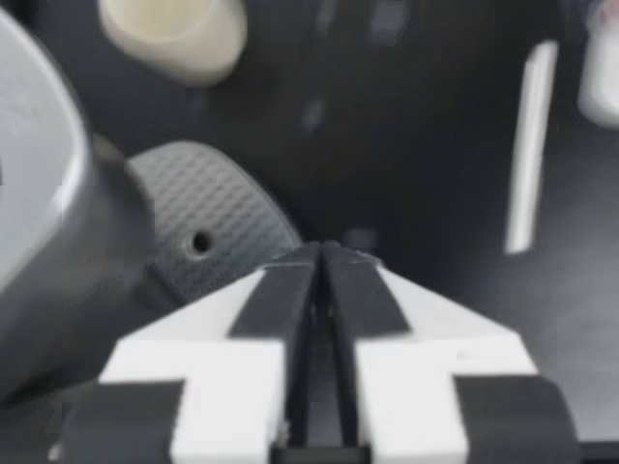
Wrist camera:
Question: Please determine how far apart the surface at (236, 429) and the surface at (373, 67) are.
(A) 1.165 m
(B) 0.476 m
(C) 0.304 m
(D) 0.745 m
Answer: C

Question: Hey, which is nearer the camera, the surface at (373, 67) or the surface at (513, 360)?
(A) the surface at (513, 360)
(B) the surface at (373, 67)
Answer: A

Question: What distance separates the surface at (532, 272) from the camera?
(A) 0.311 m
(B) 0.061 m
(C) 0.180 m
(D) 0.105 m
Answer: A

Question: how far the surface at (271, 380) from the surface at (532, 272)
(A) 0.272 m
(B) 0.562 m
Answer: A

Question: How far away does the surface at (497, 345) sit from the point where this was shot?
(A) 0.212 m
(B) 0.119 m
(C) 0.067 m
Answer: C

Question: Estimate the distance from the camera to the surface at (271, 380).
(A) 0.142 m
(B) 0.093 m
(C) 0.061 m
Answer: C

